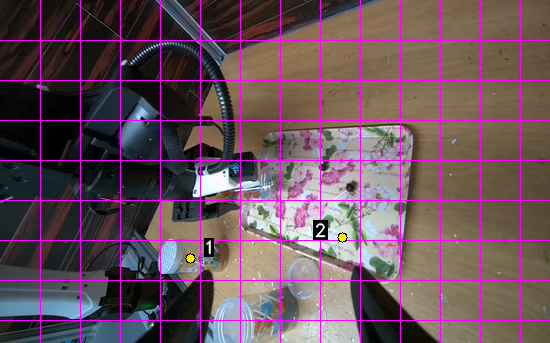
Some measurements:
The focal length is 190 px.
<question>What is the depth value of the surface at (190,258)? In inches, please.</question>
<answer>about 13.8 inches</answer>
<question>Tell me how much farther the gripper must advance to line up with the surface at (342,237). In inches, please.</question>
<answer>about 6.2 inches</answer>
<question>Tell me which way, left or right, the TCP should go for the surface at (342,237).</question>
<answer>right</answer>
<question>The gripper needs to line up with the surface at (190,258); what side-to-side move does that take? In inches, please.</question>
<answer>left: 6.4 inches</answer>
